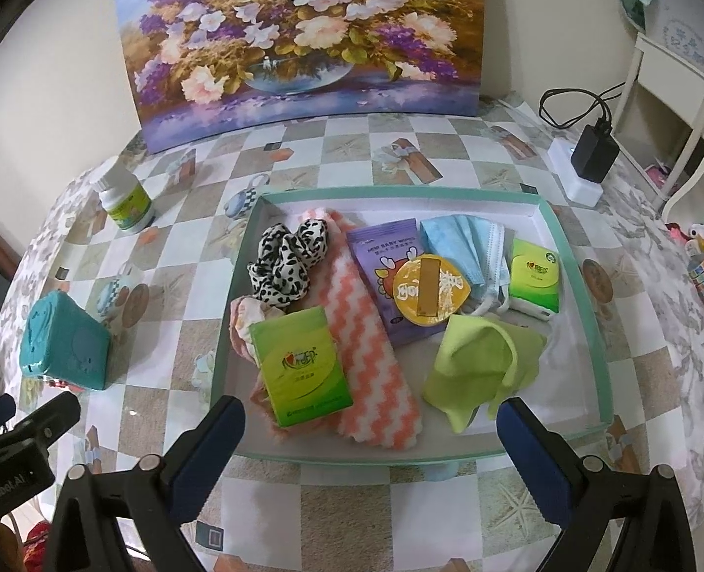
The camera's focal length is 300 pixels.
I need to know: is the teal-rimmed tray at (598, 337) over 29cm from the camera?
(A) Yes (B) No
B
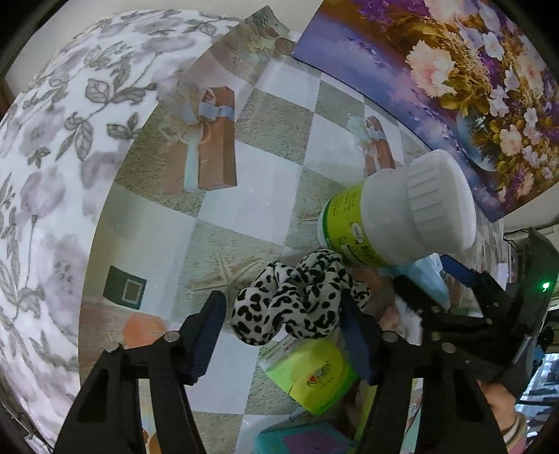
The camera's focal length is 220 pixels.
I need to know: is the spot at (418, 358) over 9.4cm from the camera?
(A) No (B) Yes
A
